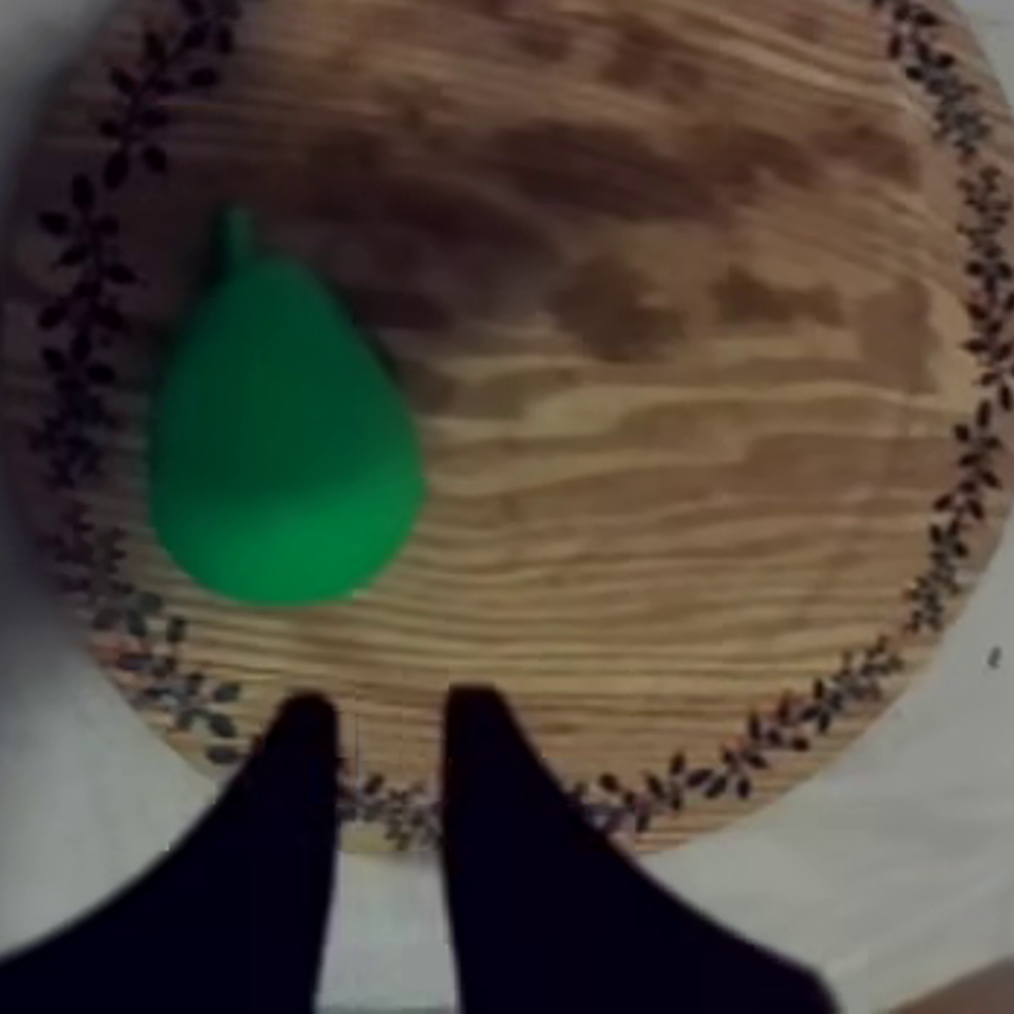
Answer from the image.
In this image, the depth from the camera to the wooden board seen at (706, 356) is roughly 30.5 cm.
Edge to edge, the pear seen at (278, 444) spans 6.2 cm.
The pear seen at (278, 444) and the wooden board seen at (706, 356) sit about 13.0 cm from each other.
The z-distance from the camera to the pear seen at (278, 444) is 23.7 cm.
